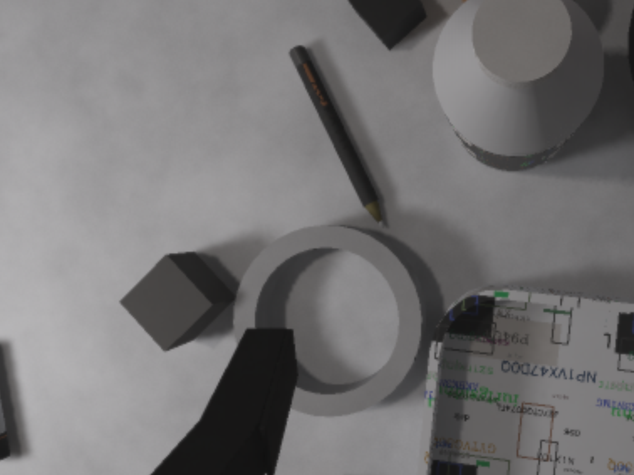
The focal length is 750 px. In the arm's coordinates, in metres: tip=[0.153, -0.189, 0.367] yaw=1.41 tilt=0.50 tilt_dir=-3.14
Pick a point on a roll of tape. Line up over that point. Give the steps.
Roll of tape: pixel (400, 281)
Going straight down, the gripper lands at: (529, 261)
Error right in the picture ≈ -0.066 m
Error up in the picture ≈ -0.009 m
Picture right, in the arm's axes = (cos(yaw), sin(yaw)) = (cos(1.41), sin(1.41)) = (0.160, 0.987)
Picture up, in the arm's axes = (-sin(yaw), cos(yaw)) = (-0.987, 0.160)
Move = error right × picture right + error up × picture up = -0.066 × (0.160, 0.987) + (-0.009) × (-0.987, 0.160) = (-0.002, -0.067) m
New position = tip + move = (0.153, -0.189) + (-0.002, -0.067) = (0.151, -0.256) m
Distance to move = √((-0.002)² + (-0.067)²) = 0.067 m
Already lined up (within 0.02 m)? 0.067 ≥ 0.02, so no
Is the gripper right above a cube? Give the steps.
Cube: pixel (388, 7)
Going straight down, the gripper lands at: (529, 261)
Error right in the picture ≈ -0.072 m
Error up in the picture ≈ 0.129 m
Picture right, in the arm's axes = (cos(yaw), sin(yaw)) = (cos(1.41), sin(1.41)) = (0.160, 0.987)
Picture up, in the arm's axes = (-sin(yaw), cos(yaw)) = (-0.987, 0.160)
Move = error right × picture right + error up × picture up = -0.072 × (0.160, 0.987) + 0.129 × (-0.987, 0.160) = (-0.139, -0.050) m
New position = tip + move = (0.153, -0.189) + (-0.139, -0.050) = (0.014, -0.239) m
Distance to move = √((-0.139)² + (-0.050)²) = 0.148 m
Lined up (within 0.02 m)? 0.148 ≥ 0.02, so no
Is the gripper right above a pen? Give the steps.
Pen: pixel (336, 131)
Going straight down, the gripper lands at: (529, 261)
Error right in the picture ≈ -0.102 m
Error up in the picture ≈ 0.069 m
Picture right, in the arm's axes = (cos(yaw), sin(yaw)) = (cos(1.41), sin(1.41)) = (0.160, 0.987)
Picture up, in the arm's axes = (-sin(yaw), cos(yaw)) = (-0.987, 0.160)
Move = error right × picture right + error up × picture up = -0.102 × (0.160, 0.987) + 0.069 × (-0.987, 0.160) = (-0.084, -0.090) m
New position = tip + move = (0.153, -0.189) + (-0.084, -0.090) = (0.069, -0.279) m
Distance to move = √((-0.084)² + (-0.090)²) = 0.123 m
Lined up (within 0.02 m)? 0.123 ≥ 0.02, so no
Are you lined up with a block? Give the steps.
Block: pixel (176, 299)
Going straight down, the gripper lands at: (529, 261)
Error right in the picture ≈ -0.180 m
Error up in the picture ≈ -0.018 m
Picture right, in the arm's axes = (cos(yaw), sin(yaw)) = (cos(1.41), sin(1.41)) = (0.160, 0.987)
Picture up, in the arm's axes = (-sin(yaw), cos(yaw)) = (-0.987, 0.160)
Move = error right × picture right + error up × picture up = -0.180 × (0.160, 0.987) + (-0.018) × (-0.987, 0.160) = (-0.011, -0.181) m
New position = tip + move = (0.153, -0.189) + (-0.011, -0.181) = (0.142, -0.370) m
Distance to move = √((-0.011)² + (-0.181)²) = 0.181 m
Lined up (within 0.02 m)? 0.181 ≥ 0.02, so no
